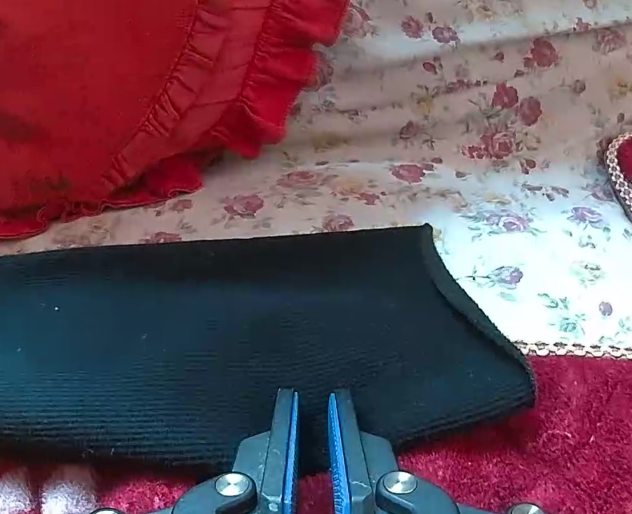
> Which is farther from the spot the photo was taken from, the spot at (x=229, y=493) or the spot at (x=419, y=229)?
spot at (x=419, y=229)
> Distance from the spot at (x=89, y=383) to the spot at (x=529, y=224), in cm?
23.9
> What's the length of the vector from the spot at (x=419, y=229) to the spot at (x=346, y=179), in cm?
9.7
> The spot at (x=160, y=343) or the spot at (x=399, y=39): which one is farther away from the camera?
spot at (x=399, y=39)
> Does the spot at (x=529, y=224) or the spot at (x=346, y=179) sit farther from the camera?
spot at (x=346, y=179)
